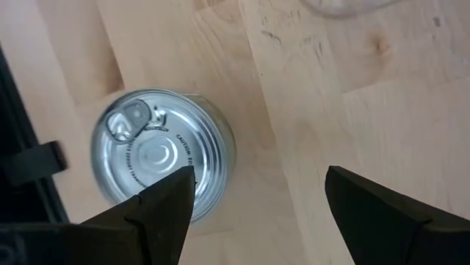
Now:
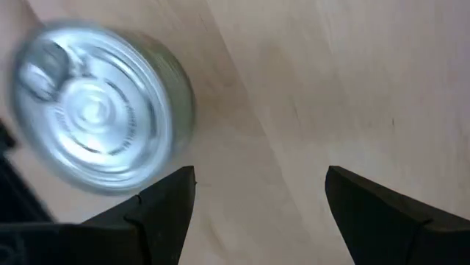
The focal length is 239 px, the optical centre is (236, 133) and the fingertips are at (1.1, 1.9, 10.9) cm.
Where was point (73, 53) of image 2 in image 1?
[156, 112]
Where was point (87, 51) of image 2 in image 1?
[167, 112]
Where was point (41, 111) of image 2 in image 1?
[113, 150]
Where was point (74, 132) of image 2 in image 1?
[136, 170]
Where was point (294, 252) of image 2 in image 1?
out of view
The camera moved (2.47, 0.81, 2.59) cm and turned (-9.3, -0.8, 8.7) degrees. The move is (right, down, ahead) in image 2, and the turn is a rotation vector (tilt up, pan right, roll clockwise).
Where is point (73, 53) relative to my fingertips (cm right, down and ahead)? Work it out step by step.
In image 1: (156, 112)
Lens distortion: small
Corrected for the turn = (156, 112) rotated by (9.3, 0.8, -8.7) degrees = (153, 85)
Disparity in x = 153 - 73 = 80 px
Pixels from centre = 153 - 236 = -83 px
Depth = (focal length * move right - pixels from centre * move ahead) / disparity = (239 * 2.47 - (-83) * 2.59) / 80 = (590.33 - (-214.97)) / 80 = 805.3 / 80 = 10.1 cm
Right of the camera = (x - centre x) * depth / focal length = (73 - 236) * 10.1 / 239 = -6.9 cm
Down from the camera = (y - centre y) * depth / focal length = (53 - 133) * 10.1 / 239 = -3.4 cm
Offset = (right, down, depth) - fingertips = (-6.9, -3.4, 10.1) - (1.1, 1.9, 10.9) = (-8.0, -5.3, -0.8) cm
Between the fingers? no
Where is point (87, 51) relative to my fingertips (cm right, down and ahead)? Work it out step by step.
In image 1: (167, 112)
Lens distortion: small
Corrected for the turn = (167, 112) rotated by (9.3, 0.8, -8.7) degrees = (164, 83)
Disparity in x = 164 - 87 = 77 px
Pixels from centre = 164 - 236 = -72 px
Depth = (focal length * move right - pixels from centre * move ahead) / disparity = (239 * 2.47 - (-72) * 2.59) / 77 = (590.33 - (-186.48)) / 77 = 776.81 / 77 = 10.1 cm
Right of the camera = (x - centre x) * depth / focal length = (87 - 236) * 10.1 / 239 = -6.3 cm
Down from the camera = (y - centre y) * depth / focal length = (51 - 133) * 10.1 / 239 = -3.5 cm
Offset = (right, down, depth) - fingertips = (-6.3, -3.5, 10.1) - (1.1, 1.9, 10.9) = (-7.4, -5.4, -0.8) cm
Between the fingers? no
